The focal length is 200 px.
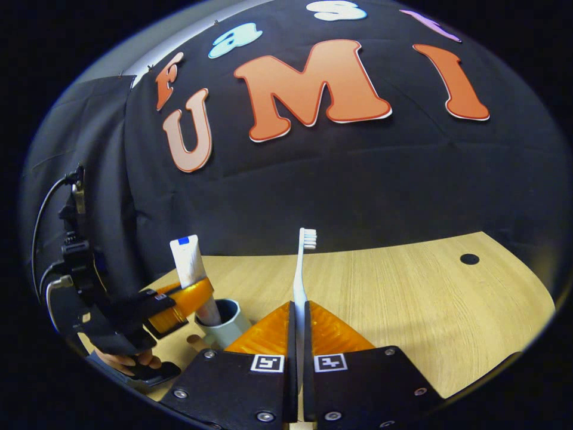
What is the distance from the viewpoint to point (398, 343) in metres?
0.175

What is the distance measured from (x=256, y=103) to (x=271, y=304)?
0.584 meters

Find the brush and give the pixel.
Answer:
[301,280]

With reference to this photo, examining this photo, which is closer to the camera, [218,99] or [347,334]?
[347,334]

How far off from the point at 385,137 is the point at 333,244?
0.365 metres

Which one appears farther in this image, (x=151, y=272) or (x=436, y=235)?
(x=151, y=272)

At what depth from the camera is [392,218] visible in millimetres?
452

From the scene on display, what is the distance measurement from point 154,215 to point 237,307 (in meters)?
0.793

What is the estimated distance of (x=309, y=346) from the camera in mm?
78

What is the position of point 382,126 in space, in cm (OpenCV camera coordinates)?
(22.6, -24.6, 37.1)

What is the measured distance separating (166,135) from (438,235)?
1074mm

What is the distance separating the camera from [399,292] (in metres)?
0.287

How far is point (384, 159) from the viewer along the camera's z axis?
40.5cm

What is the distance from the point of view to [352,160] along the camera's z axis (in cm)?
43.7

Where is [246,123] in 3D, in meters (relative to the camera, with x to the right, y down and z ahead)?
(-0.119, -0.305, 0.493)

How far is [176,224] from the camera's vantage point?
79.7 centimetres

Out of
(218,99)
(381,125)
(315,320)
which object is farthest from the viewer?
(218,99)

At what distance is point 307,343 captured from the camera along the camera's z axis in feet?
0.265

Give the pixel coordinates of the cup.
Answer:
(223, 319)
